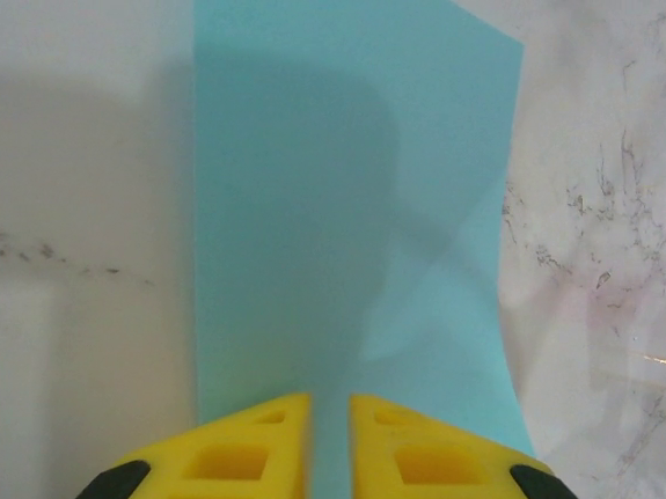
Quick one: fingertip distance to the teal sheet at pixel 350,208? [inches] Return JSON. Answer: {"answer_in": 1.8}
